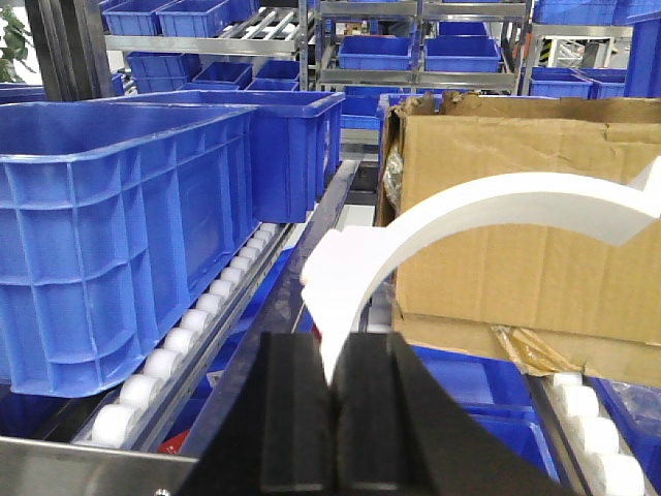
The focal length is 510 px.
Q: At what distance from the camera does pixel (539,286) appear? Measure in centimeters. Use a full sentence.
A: Pixel (539,286) sits 43.3 centimeters from the camera.
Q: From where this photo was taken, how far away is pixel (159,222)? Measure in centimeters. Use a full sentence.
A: In this image, the depth of pixel (159,222) is roughly 46.9 centimeters.
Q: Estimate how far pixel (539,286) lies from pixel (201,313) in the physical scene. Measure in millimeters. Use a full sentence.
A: The estimated distance from pixel (539,286) to pixel (201,313) is 333 millimeters.
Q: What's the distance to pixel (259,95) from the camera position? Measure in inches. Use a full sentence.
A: Measured from the camera, pixel (259,95) is 44.2 inches away.
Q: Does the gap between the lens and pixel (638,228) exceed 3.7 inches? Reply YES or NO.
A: YES
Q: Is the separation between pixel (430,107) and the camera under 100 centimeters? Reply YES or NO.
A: YES
